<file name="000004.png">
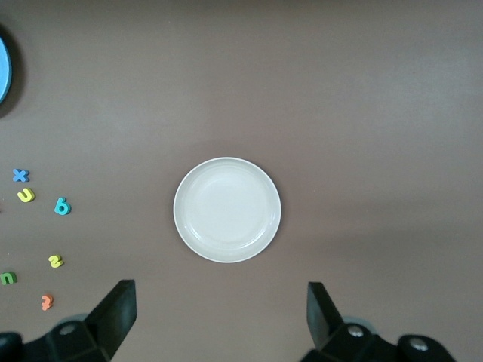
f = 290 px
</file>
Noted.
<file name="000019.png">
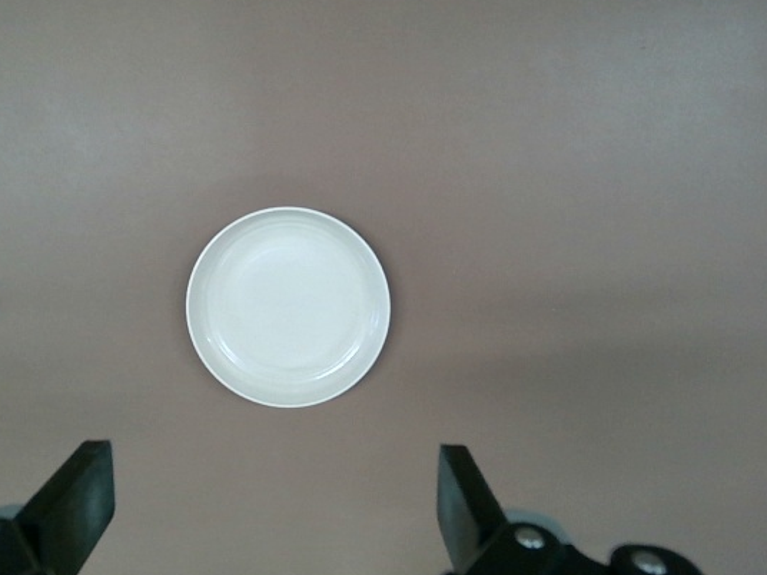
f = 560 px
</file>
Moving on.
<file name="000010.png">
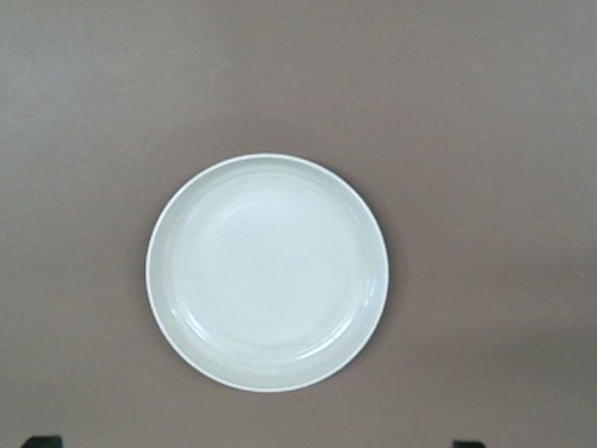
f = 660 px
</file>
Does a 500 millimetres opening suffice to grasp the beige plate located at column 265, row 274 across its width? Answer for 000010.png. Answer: yes
